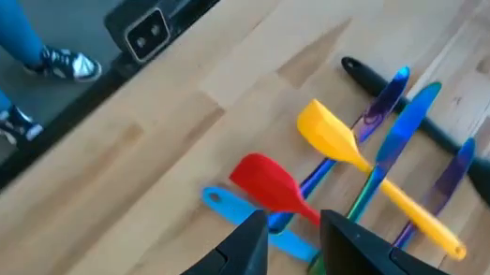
Query: how far left or right do the fingers have to go to be in line with the yellow spatula near (324, 131)
Result: 0.04m to the right.
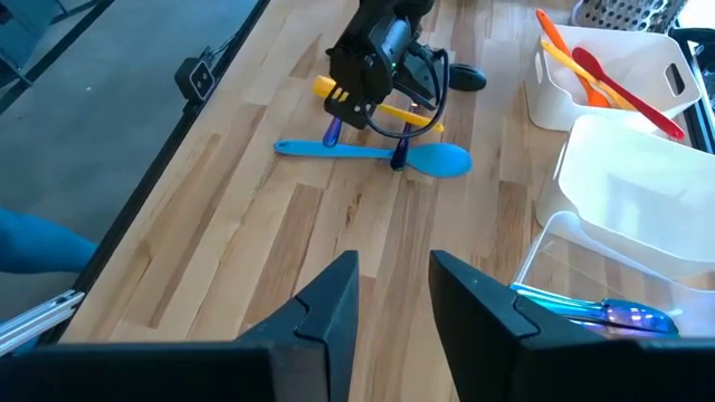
Query: how far left or right do the fingers have to go to be in line with the blue spoon
Result: 0.09m to the right.
